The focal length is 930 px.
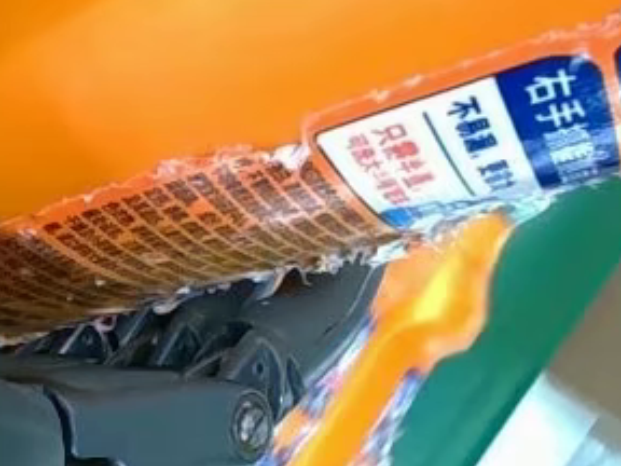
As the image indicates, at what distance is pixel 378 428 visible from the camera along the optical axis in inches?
17.87

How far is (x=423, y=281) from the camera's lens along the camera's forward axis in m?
0.432

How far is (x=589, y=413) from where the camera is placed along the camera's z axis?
81.6 cm

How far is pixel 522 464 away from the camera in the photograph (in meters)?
0.820

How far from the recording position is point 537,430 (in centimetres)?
81.9
